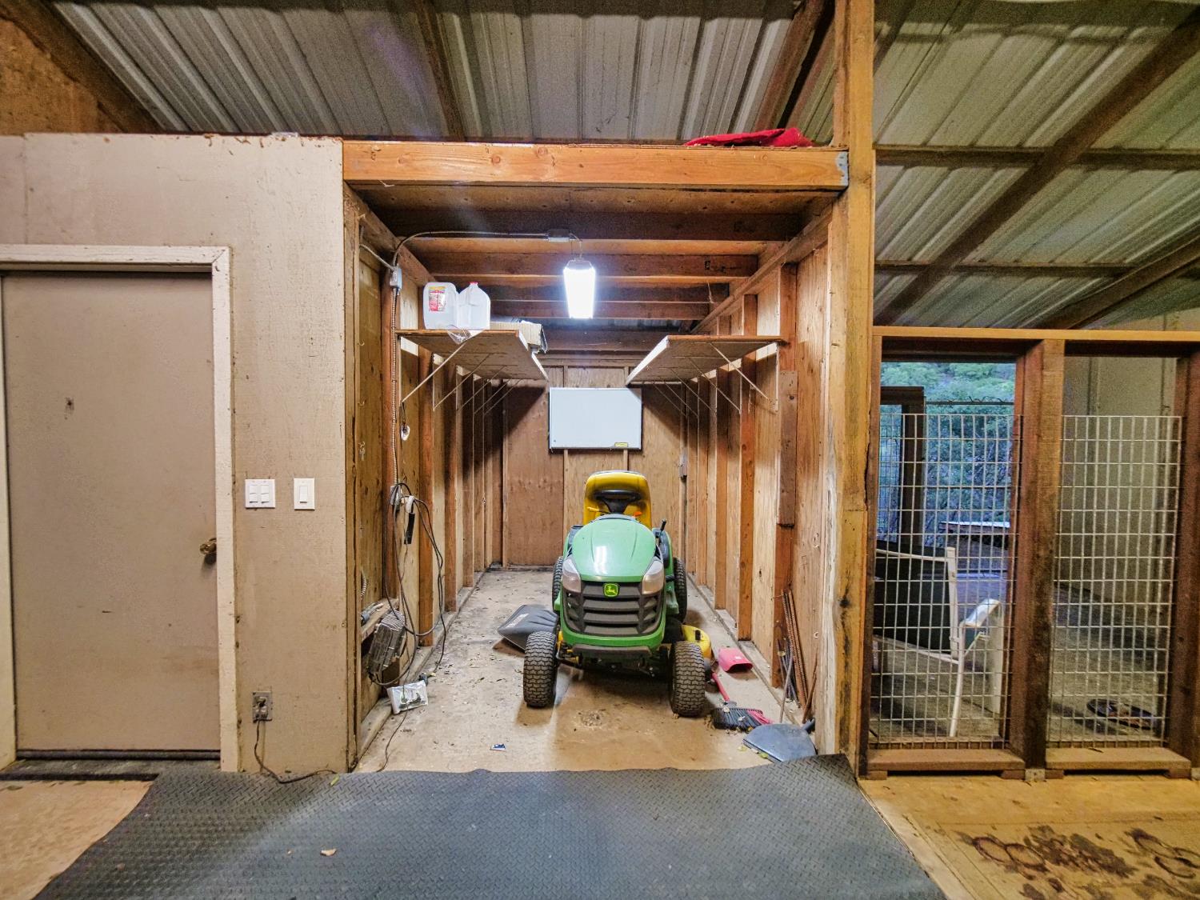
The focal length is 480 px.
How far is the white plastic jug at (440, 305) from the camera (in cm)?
263.1
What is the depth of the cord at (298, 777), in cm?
195.0
